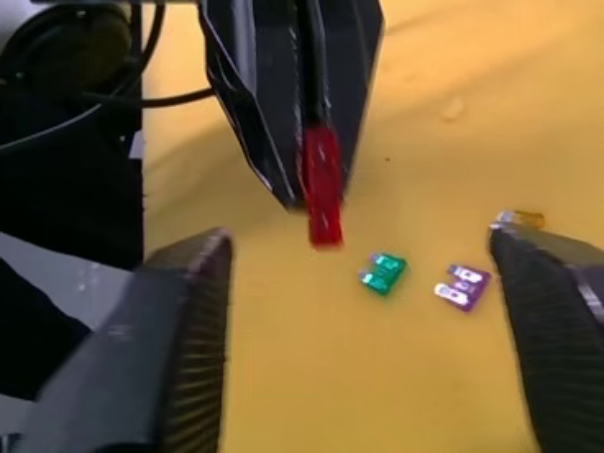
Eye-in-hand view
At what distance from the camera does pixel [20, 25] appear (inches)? That's 12.5 inches.
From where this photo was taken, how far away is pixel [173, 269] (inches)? Its depth is about 3.0 inches.
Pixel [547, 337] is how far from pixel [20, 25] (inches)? About 12.3 inches apart.
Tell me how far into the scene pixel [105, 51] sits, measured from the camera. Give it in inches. It's 13.5 inches away.
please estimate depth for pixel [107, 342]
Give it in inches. Roughly 2.6 inches from the viewpoint.
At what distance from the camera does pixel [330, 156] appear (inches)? I'd estimate 4.1 inches.
